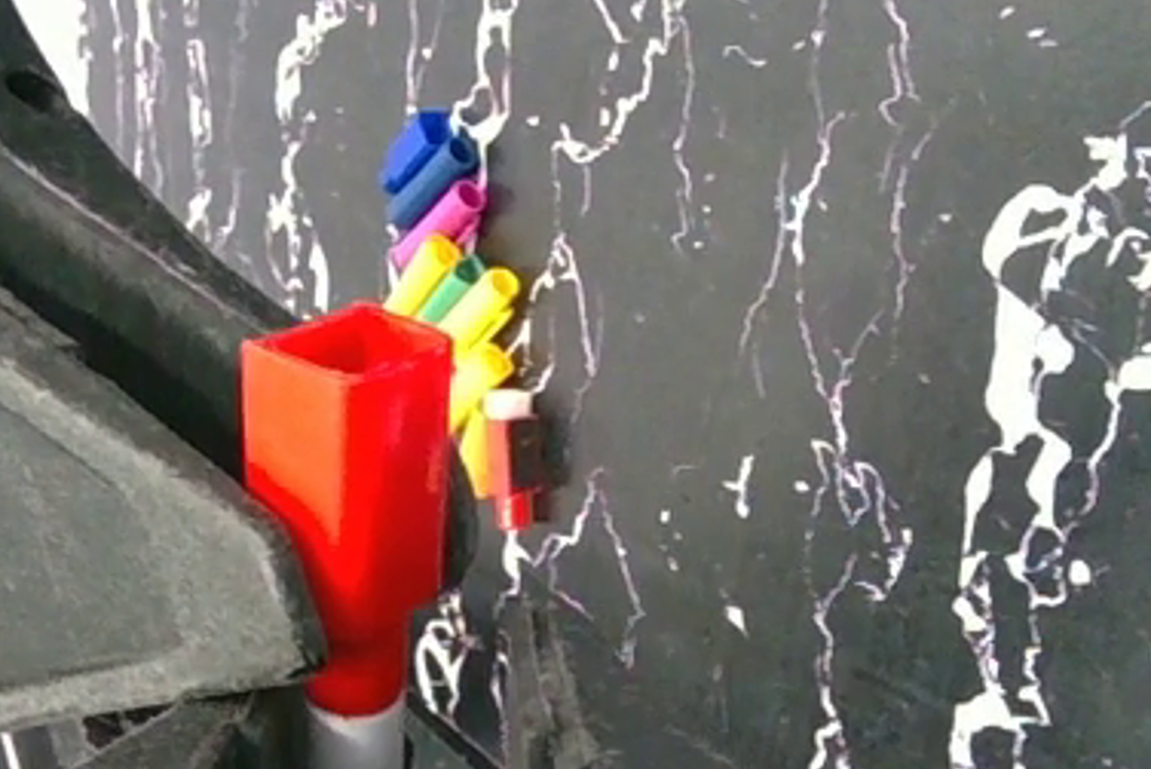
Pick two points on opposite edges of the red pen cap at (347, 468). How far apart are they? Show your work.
Actual size ≈ 3.4 cm
Edges: (347, 307), (347, 715)
Size in the image = 715 − 307 = 408 px
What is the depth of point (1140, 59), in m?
0.232
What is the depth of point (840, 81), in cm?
28.7
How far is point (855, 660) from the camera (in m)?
0.307
